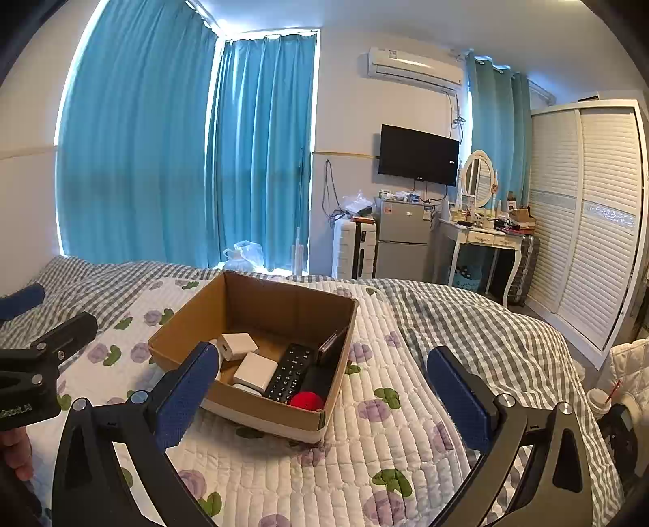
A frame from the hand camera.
The range from the camera to the surface at column 331, row 444 is twenty-four centimetres.
Looking through the camera, the surface at column 334, row 228 is about one hundred ninety-three centimetres away.
The surface at column 479, row 177 and the surface at column 239, row 294 differ in depth, and the closer of them is the surface at column 239, row 294.
The camera sees the surface at column 398, row 109 at a depth of one hundred seventy-five centimetres.
The camera is separated from the surface at column 273, row 192 by two hundred eight centimetres.
